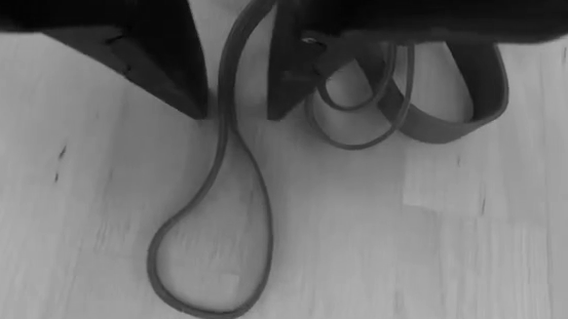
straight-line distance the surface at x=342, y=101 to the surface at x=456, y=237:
0.05 meters
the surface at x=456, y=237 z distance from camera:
0.10 meters
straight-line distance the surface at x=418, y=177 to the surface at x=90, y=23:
0.09 meters
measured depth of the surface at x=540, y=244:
0.10 meters
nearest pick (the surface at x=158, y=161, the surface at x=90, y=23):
the surface at x=90, y=23
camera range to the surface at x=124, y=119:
0.10 meters
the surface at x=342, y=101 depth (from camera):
0.10 meters
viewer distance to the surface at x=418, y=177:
0.10 meters
